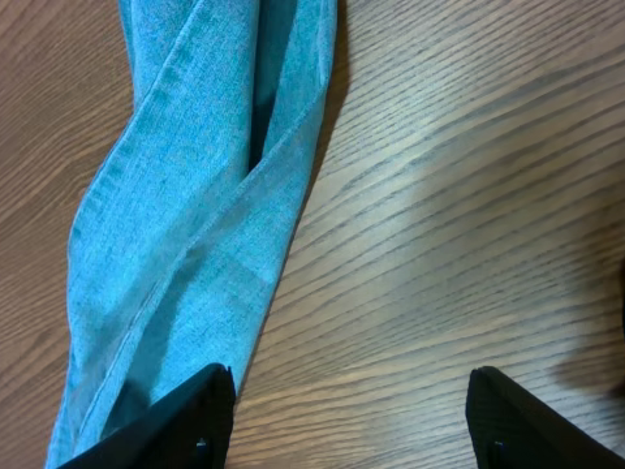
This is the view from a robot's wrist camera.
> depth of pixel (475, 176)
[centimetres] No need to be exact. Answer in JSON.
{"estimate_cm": 24}
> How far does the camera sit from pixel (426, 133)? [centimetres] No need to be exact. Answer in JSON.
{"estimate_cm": 24}
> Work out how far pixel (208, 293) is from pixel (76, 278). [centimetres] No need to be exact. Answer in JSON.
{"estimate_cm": 11}
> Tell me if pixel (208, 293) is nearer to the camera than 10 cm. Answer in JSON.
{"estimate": false}
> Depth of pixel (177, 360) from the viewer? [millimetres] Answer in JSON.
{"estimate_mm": 325}
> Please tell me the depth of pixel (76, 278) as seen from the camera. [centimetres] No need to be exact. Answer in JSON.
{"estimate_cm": 34}
